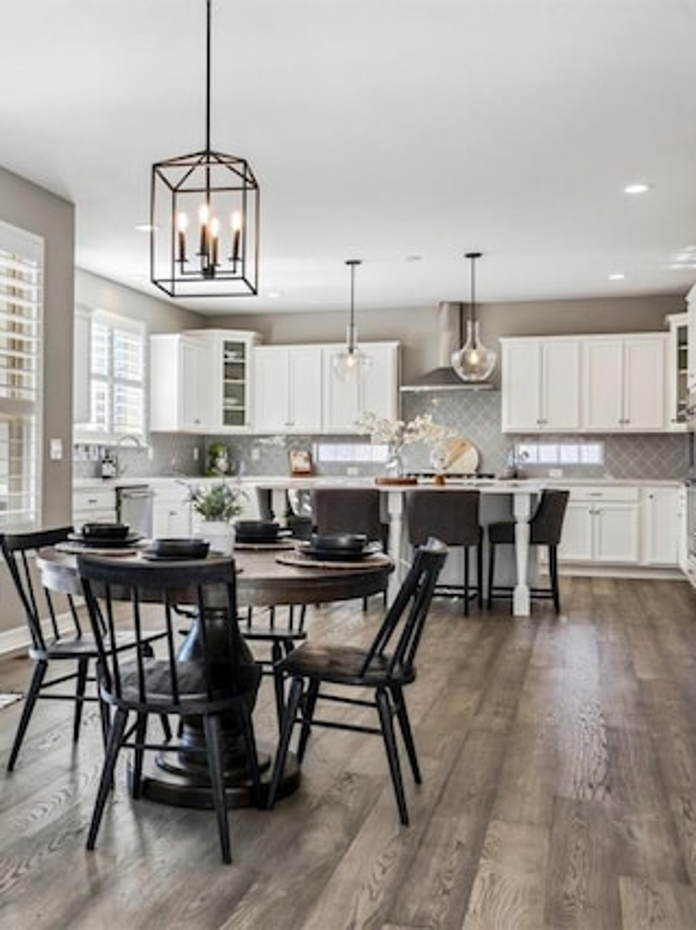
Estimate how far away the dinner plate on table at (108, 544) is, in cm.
338.9
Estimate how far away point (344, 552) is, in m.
3.117
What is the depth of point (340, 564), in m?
3.078
